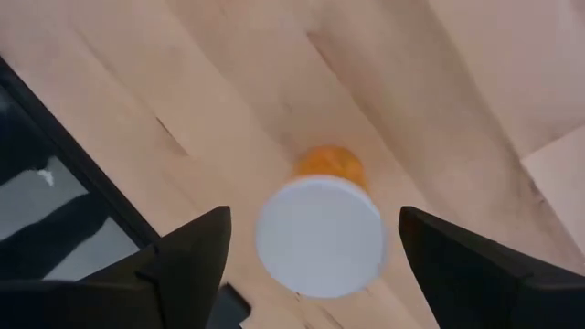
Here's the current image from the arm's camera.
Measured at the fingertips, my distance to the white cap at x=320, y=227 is 1.2 cm.
